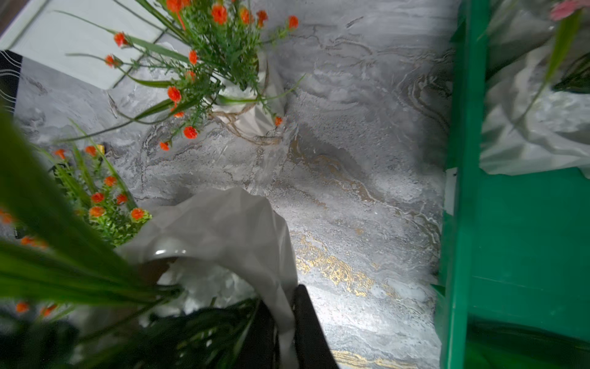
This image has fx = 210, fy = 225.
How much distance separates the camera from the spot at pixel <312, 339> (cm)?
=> ~6 cm
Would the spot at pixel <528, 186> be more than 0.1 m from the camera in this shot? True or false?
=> true
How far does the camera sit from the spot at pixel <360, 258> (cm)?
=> ~24 cm
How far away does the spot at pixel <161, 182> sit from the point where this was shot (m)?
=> ~0.32 m
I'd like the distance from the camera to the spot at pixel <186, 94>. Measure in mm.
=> ~159 mm
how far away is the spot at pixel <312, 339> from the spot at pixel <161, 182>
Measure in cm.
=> ~33 cm
